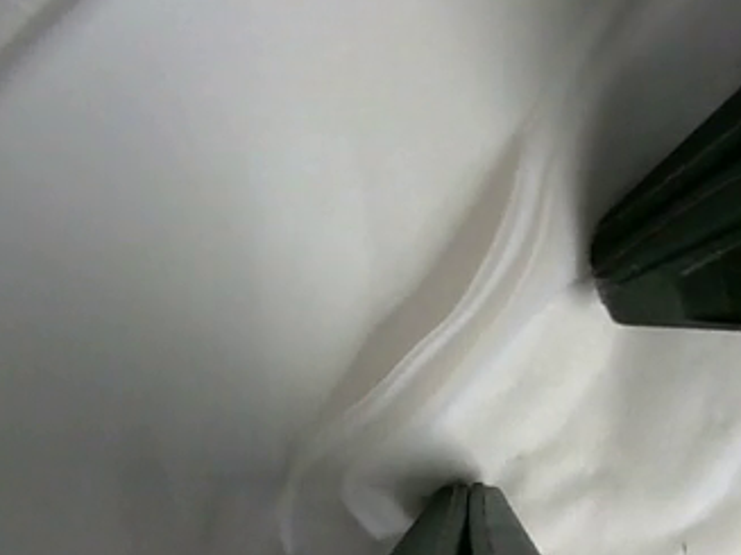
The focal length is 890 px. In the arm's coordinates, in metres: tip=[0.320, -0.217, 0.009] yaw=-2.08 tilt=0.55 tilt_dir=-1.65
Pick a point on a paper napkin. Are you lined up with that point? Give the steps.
Paper napkin: pixel (656, 463)
Where the gripper would land: (435, 487)
Offset right in the image ≈ 0.051 m
Offset up in the image ≈ -0.017 m (measured in the arm's xy plane; from this camera angle, the point appears above the landing spot)
Image right, in the arm's axes = (cos(yaw), sin(yaw)) = (cos(-2.08), sin(-2.08)) = (-0.487, -0.873)
Image up, in the arm's axes = (-sin(yaw), cos(yaw)) = (0.873, -0.487)
Move = offset right * image right + offset up * image up = 0.051 * (-0.487, -0.873) + (-0.017) * (0.873, -0.487) = (-0.040, -0.036) m
New position = tip + move = (0.320, -0.217) + (-0.040, -0.036) = (0.280, -0.253) m
Distance to move = sqrt((-0.040)^2 + (-0.036)^2) = 0.054 m
Lined up (within 0.02 m)? 0.054 >= 0.02, so no
